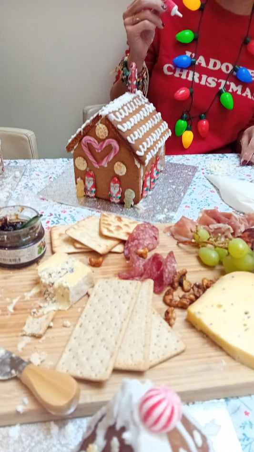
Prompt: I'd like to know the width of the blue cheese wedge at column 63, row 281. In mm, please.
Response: ~58 mm.

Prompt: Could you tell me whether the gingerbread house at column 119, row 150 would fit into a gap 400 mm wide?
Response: Yes.

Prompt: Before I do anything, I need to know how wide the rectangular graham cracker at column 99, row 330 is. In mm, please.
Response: ~47 mm.

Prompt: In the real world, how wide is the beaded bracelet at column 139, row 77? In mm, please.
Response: ~67 mm.

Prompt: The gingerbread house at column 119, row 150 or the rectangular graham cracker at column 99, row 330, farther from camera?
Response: The gingerbread house.

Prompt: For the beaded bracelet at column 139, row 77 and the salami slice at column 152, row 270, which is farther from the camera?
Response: The beaded bracelet.

